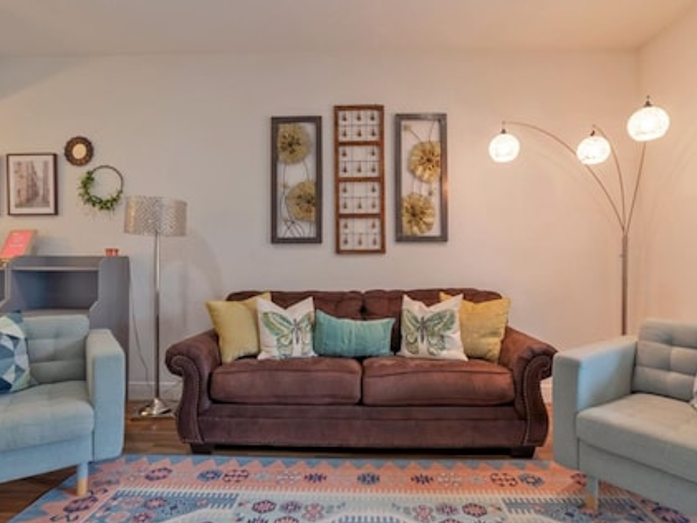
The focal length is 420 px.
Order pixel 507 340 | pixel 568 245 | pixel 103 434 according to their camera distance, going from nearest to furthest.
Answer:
1. pixel 103 434
2. pixel 507 340
3. pixel 568 245

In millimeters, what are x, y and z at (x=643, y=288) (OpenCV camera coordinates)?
(2379, 218, 3345)

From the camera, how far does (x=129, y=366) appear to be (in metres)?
3.50

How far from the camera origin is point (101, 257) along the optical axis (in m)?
3.43

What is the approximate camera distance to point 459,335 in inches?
110

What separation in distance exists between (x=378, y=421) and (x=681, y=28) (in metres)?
3.38

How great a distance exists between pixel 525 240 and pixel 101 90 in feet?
12.3

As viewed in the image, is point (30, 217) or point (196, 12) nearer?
point (196, 12)

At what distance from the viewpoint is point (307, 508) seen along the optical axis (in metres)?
1.98

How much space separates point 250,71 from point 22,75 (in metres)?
1.93

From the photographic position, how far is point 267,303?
287cm

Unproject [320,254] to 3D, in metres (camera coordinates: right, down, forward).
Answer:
(-0.23, -0.06, 3.48)

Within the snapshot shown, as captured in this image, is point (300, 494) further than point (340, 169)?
No

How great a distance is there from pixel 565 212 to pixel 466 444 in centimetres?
207

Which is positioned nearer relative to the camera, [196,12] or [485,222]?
[196,12]

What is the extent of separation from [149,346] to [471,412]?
2608mm

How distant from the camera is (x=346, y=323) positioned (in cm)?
288

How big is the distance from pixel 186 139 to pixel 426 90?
203 cm

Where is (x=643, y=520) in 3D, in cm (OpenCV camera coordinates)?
(134, 117, 189)

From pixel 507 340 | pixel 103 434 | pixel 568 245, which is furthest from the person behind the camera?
pixel 568 245

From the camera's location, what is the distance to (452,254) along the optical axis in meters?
3.44

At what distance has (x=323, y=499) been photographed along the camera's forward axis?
206 cm

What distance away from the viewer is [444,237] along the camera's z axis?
342 centimetres
